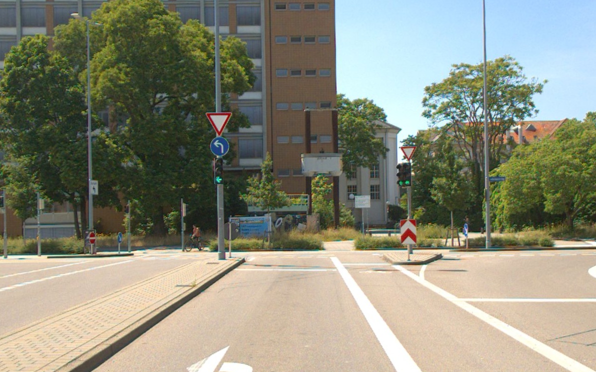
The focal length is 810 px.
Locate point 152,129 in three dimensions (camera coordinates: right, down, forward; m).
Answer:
(-11.21, -4.16, 62.96)

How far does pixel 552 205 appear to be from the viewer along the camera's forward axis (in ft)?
179

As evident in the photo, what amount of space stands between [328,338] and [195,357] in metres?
2.20

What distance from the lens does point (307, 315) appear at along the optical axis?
487 inches

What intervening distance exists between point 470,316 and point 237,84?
189 feet

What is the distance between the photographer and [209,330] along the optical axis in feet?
35.6

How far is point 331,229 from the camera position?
219 feet

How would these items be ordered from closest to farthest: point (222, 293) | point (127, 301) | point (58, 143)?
1. point (127, 301)
2. point (222, 293)
3. point (58, 143)

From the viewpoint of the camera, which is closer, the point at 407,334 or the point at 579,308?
the point at 407,334

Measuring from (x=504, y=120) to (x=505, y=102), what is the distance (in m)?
2.48

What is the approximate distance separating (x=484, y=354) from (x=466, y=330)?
1917 millimetres

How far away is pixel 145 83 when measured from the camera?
65.0 m

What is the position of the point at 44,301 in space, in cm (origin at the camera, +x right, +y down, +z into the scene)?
(-480, 209, 1541)

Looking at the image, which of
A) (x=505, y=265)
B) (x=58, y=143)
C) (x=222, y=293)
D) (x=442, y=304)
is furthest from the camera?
(x=58, y=143)

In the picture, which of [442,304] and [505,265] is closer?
[442,304]

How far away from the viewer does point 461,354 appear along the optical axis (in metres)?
9.05

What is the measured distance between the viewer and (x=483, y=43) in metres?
37.9

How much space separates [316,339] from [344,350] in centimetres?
90

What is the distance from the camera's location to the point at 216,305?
13940 millimetres

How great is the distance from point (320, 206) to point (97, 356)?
67.5 m

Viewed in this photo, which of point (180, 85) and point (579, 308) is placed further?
point (180, 85)

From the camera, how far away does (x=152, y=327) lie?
10875mm

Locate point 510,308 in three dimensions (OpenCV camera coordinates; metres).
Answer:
(3.64, 1.99, 13.63)
